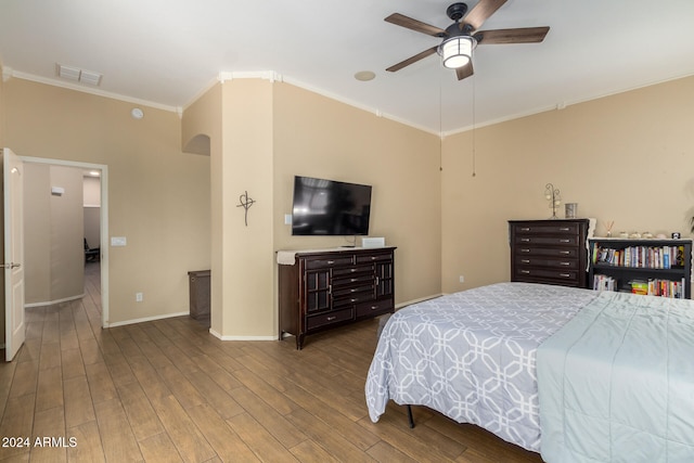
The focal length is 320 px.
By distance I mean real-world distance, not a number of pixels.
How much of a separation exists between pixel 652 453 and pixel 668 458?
4 centimetres

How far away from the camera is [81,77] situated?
12.3 ft

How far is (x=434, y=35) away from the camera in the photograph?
2.47m

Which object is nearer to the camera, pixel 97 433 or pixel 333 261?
pixel 97 433

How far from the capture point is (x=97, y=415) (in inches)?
87.3

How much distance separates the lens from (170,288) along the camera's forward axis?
4.72 meters

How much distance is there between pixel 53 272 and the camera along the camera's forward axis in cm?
548

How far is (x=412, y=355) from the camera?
1944 millimetres

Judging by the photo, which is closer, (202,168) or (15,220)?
(15,220)

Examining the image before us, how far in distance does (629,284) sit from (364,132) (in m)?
3.90

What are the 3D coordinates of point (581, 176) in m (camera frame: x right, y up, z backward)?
(3.25, 0.77, -4.49)

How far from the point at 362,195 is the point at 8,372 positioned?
4.03 meters

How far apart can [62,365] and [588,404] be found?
4047 millimetres

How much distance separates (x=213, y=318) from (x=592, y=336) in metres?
3.76

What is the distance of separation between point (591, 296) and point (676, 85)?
3.27m

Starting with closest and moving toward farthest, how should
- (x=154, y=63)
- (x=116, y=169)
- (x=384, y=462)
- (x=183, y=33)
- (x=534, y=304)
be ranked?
(x=384, y=462), (x=534, y=304), (x=183, y=33), (x=154, y=63), (x=116, y=169)

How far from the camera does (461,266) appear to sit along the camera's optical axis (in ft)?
19.0

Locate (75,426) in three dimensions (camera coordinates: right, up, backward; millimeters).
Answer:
(-1758, -1263, -2098)

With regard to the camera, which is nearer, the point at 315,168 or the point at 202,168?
the point at 315,168

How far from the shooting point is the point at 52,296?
5.44 meters

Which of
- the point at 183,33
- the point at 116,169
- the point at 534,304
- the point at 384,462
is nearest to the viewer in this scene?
the point at 384,462

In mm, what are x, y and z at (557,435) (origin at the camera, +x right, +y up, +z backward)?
(922, -891, -1417)

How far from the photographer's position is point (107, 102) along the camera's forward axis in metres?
4.21
